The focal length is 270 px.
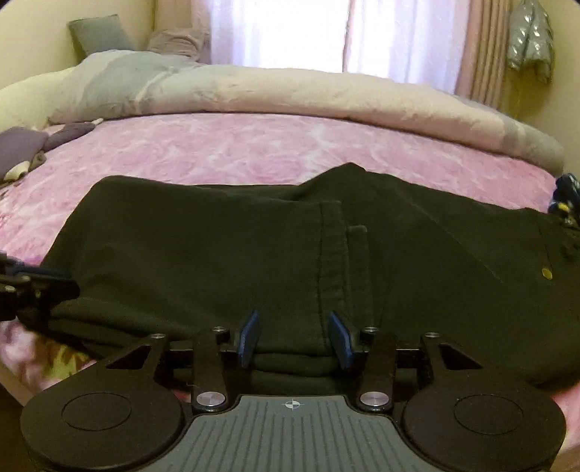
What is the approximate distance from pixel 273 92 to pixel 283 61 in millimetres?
1236

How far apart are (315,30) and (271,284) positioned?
74.67 inches

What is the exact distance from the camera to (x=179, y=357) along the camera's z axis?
85mm

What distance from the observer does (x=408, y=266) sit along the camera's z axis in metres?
0.195

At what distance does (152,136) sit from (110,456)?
25.59 inches

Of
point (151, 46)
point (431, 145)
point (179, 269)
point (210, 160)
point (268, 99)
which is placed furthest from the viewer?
point (151, 46)

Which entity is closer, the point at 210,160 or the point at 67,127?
the point at 210,160

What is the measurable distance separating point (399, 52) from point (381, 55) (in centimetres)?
12.8

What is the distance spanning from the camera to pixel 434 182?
0.404m

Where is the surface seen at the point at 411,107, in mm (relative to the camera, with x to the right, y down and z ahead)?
(327, -354, 650)

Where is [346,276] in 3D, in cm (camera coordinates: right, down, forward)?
(3.8, 2.7, 18.6)

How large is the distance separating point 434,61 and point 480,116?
1216 millimetres

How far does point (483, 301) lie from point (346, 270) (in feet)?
0.350

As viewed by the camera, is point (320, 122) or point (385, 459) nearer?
point (385, 459)

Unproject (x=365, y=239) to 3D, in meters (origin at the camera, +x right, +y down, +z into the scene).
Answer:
(0.061, 0.002, 0.218)

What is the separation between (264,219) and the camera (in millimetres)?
221

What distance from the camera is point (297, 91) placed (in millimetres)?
680

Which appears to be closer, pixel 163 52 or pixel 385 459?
pixel 385 459

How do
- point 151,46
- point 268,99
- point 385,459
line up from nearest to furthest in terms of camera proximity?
point 385,459, point 268,99, point 151,46

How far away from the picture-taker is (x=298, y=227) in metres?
0.219

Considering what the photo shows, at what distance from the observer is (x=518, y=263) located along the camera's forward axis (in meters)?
0.191

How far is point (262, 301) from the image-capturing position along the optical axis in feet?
0.559

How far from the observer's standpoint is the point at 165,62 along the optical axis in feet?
2.997
